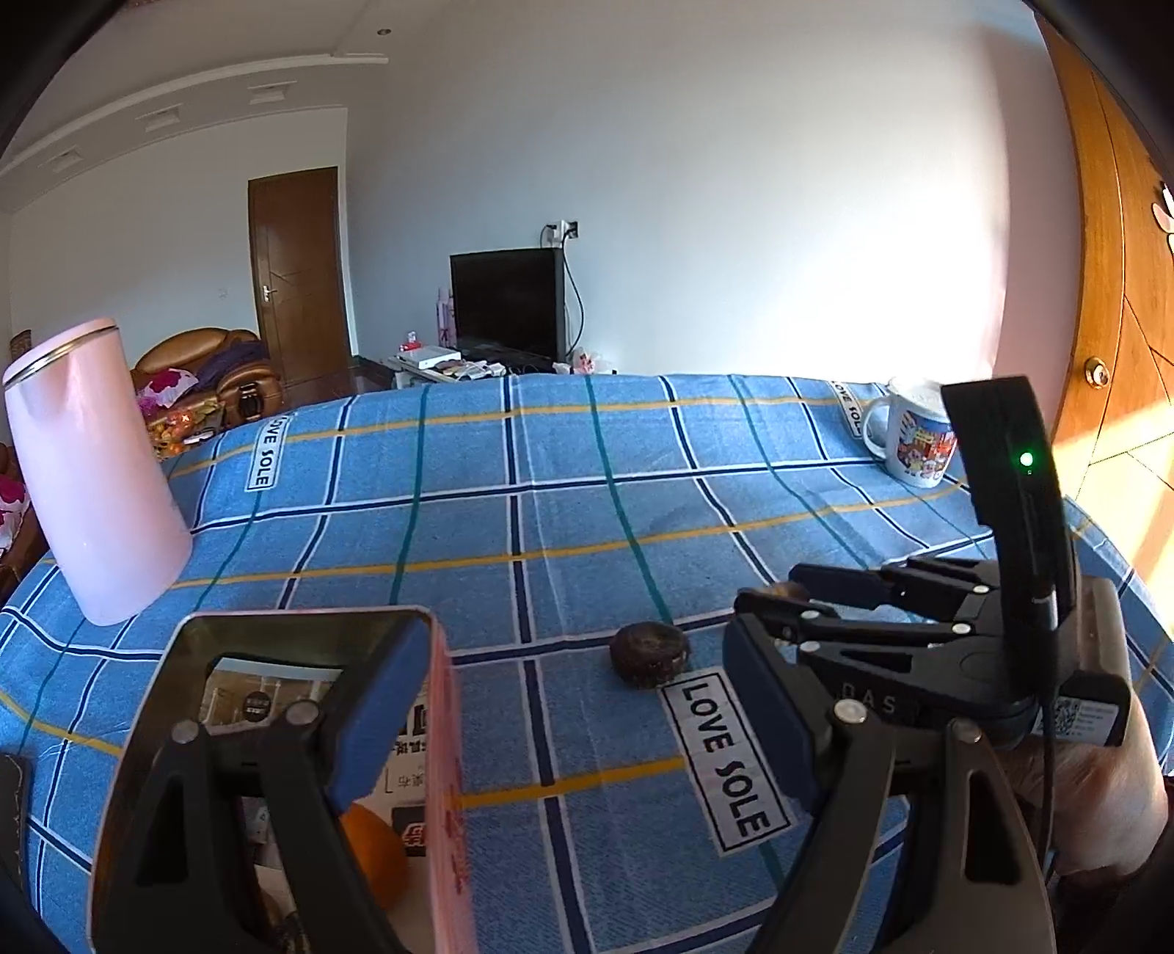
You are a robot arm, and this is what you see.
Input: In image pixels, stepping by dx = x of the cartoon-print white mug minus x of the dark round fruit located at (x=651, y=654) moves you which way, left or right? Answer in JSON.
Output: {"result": "right"}
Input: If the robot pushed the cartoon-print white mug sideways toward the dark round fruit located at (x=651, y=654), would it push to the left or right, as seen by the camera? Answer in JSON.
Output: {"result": "left"}
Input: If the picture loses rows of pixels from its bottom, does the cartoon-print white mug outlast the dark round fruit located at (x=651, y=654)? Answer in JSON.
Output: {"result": "yes"}
